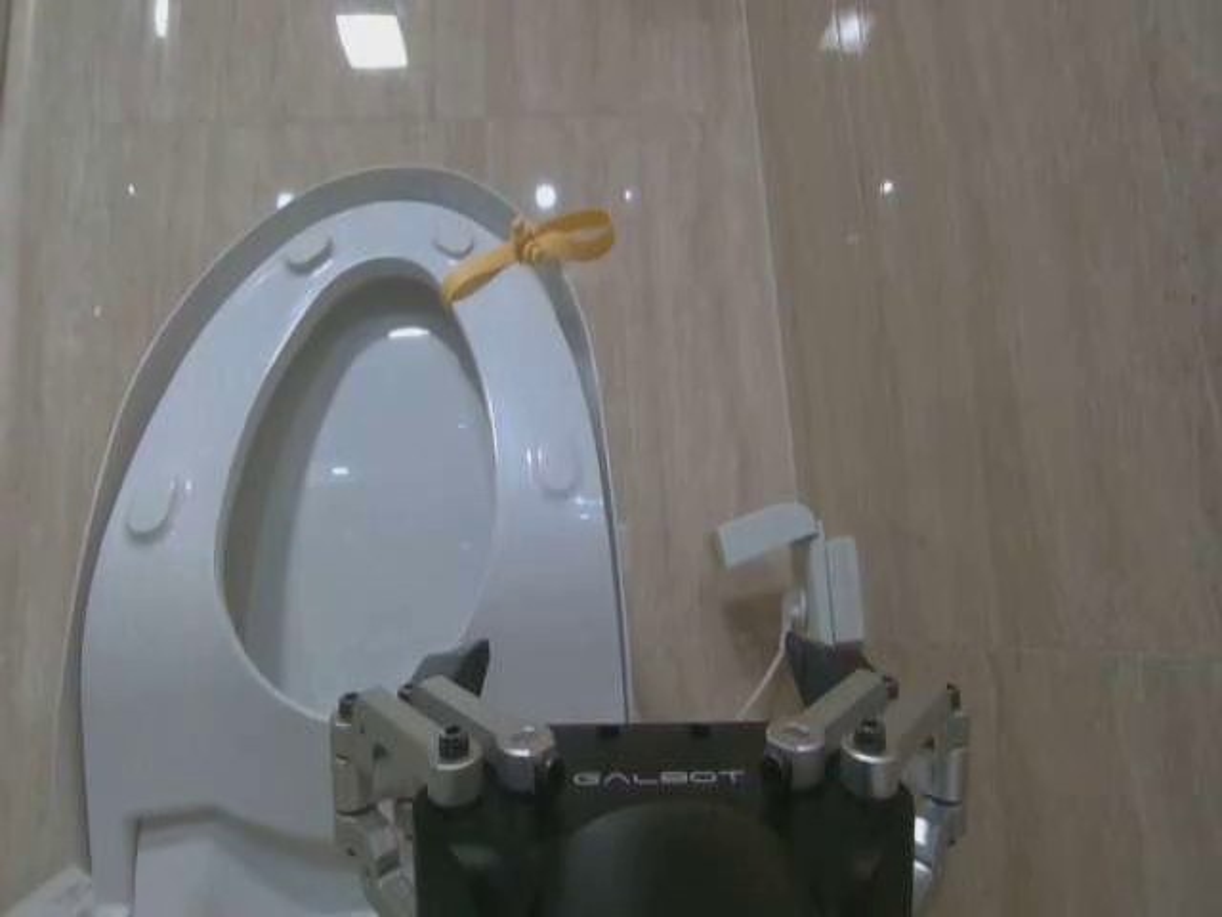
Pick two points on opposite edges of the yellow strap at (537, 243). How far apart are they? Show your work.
Physical size ≈ 14.2 cm
Endpoints: (451, 272), (609, 221)
Apparent size = sqrt((609 - 451)^2 + (272 - 221)^2) = 166 px
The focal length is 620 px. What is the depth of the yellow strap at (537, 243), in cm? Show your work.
Depth = focal length * physical size / apparent size = 620 * 14.2 / 166 = 53.0 cm
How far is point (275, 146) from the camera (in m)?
0.835
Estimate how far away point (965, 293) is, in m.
0.470
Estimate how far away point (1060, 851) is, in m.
0.389
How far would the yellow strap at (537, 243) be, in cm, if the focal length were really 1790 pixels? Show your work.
Depth = focal length * physical size / apparent size = 1790 * 14.2 / 166 = 153.1 cm
